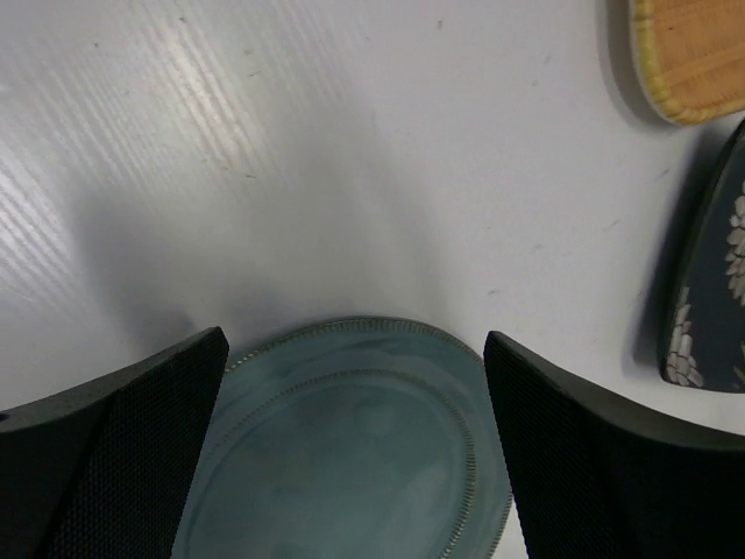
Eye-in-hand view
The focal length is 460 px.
Is the black floral plate at column 702, row 355's pixel x-coordinate less than half the image width? No
If something struck the yellow woven plate at column 689, row 41 on its left as seen in the photo, would the yellow woven plate at column 689, row 41 move toward the edge or the middle of the frame? The edge
With sorted(objs, key=lambda o: o.x), would the black floral plate at column 702, row 355 appear before or after a detection at the image's centre column? After
